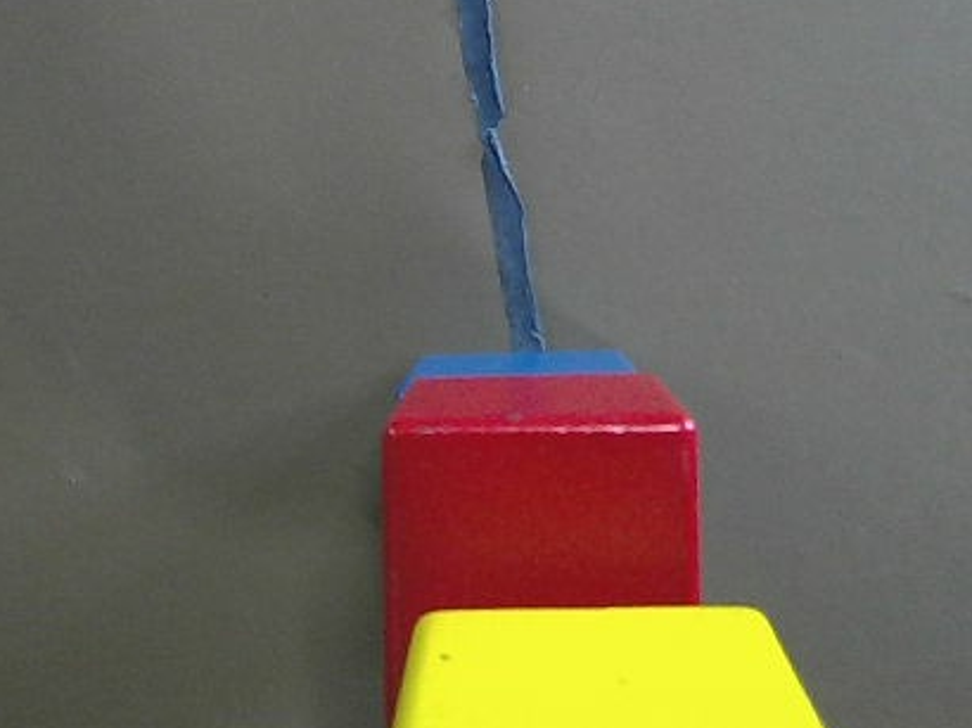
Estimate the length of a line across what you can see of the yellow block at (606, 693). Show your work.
Actual size: about 5.0 cm
Opposite edges: (401, 693), (807, 693)
Apparent size = 807 - 401 = 406 px
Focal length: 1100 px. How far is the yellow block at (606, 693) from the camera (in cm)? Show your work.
Distance = focal length * actual size / apparent size = 1100 * 5.0 / 406 = 13.5 cm
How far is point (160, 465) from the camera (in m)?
0.268
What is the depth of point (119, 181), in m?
0.268
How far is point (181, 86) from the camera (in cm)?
26.8
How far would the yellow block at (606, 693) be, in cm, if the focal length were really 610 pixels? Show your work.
Distance = focal length * actual size / apparent size = 610 * 5.0 / 406 = 7.5 cm
